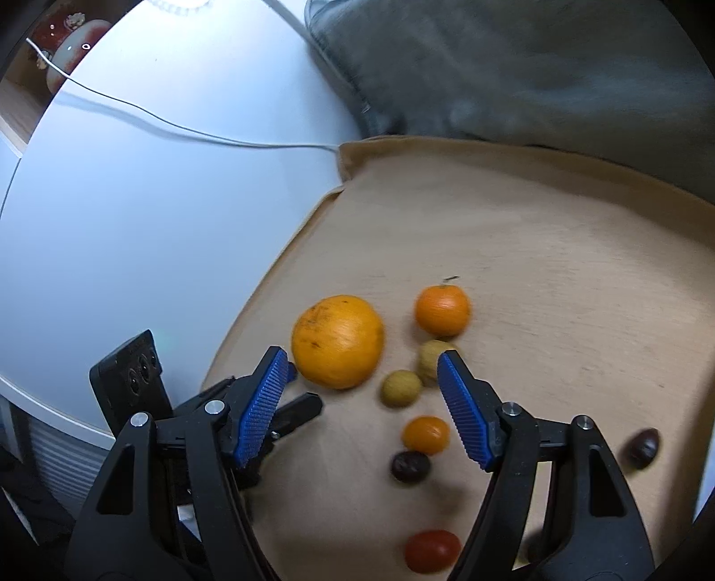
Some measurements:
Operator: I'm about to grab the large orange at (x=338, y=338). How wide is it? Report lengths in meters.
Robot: I'd say 0.064m.
